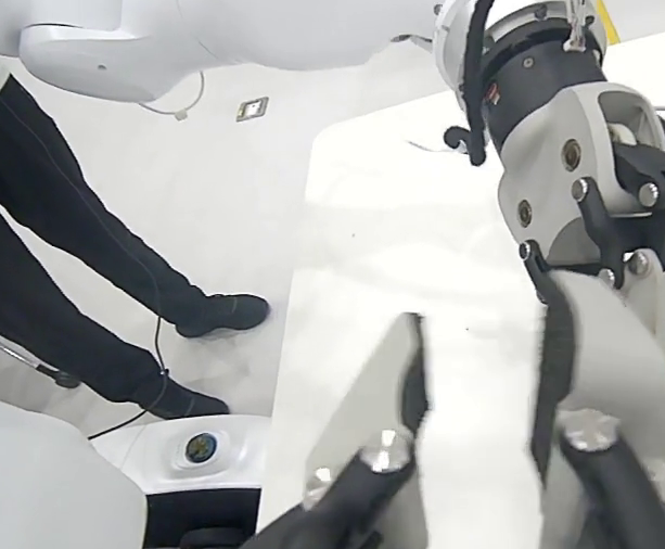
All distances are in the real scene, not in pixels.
The direct distance between the point at column 150, row 167 and the point at column 602, row 156 works out to 2.709 m.
The direct distance between the point at column 317, row 153 and the point at column 190, row 249 works out to 1.532 m.
The direct distance between the point at column 49, row 473 and the point at column 259, row 323 works out to 1.300 m.
The point at column 311, row 175 is at a depth of 0.686 m.
Depth comparison of the point at column 259, row 323 and the point at column 602, row 156: the farther is the point at column 259, row 323.
The point at column 150, row 167 sits 2.701 m from the camera.
The image puts the point at column 49, row 473 at a depth of 0.458 m.
